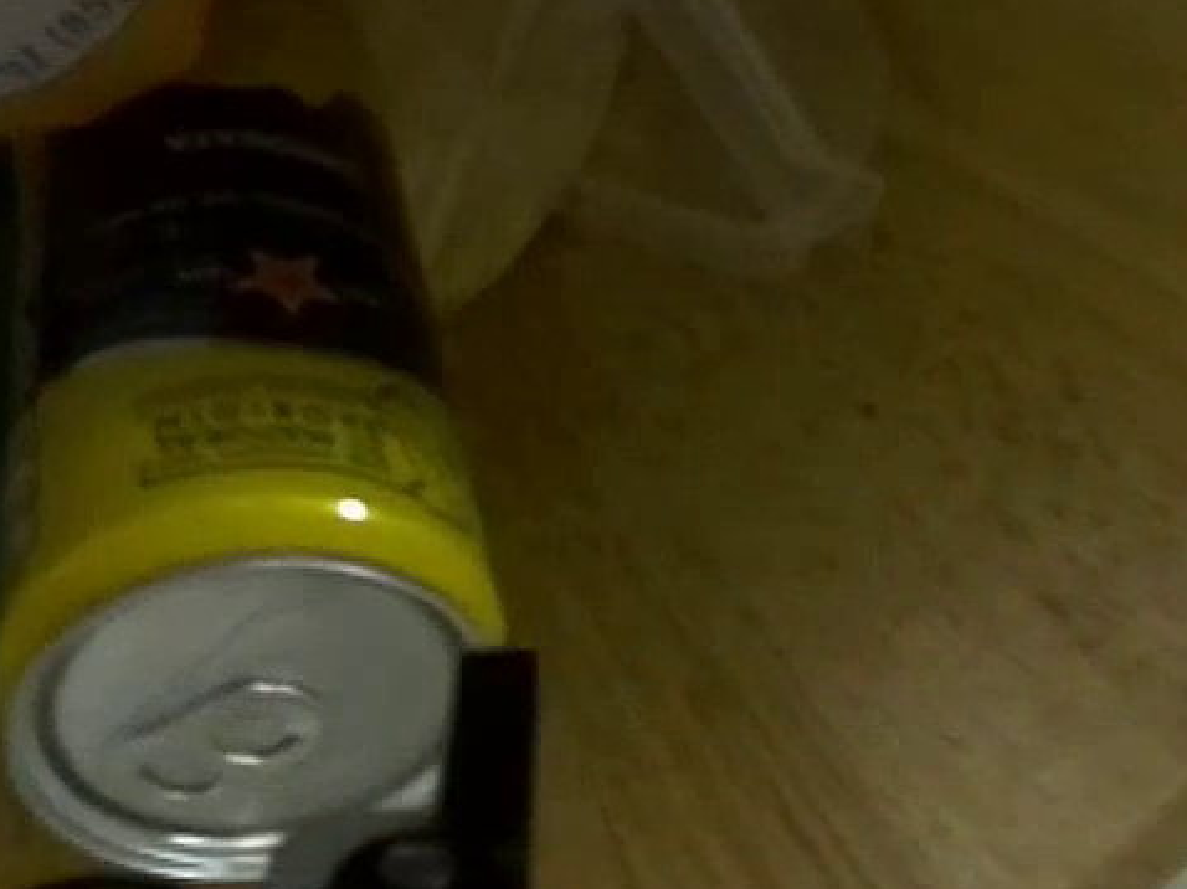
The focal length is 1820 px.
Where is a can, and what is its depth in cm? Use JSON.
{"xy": [249, 587], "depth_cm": 19.0}
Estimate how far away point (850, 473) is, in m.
0.285
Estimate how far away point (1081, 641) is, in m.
0.257
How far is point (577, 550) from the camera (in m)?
0.328
